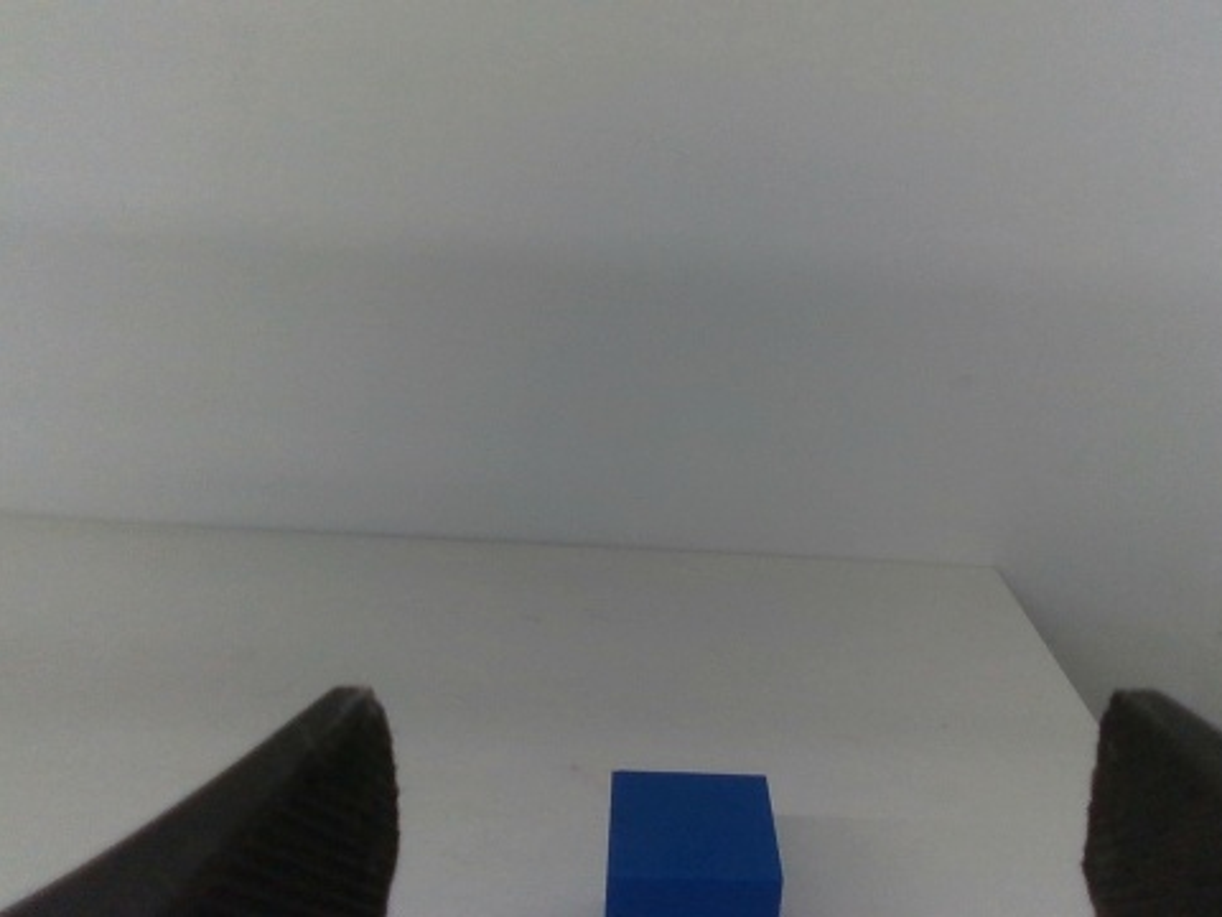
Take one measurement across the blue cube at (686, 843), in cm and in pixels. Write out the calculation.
Real span ≈ 5.0 cm
Edge pixels: (609, 843), (777, 843)
Apparent span = 777 - 609 = 168 px
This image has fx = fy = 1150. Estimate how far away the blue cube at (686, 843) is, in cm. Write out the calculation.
Distance = focal length * real span / apparent span = 1150 * 5.0 / 168 = 34.2 cm
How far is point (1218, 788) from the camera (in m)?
0.094
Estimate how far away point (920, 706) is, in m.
0.524
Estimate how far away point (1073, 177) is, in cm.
61.6
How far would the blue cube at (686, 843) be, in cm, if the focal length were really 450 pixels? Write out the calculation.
Distance = focal length * real span / apparent span = 450 * 5.0 / 168 = 13.4 cm
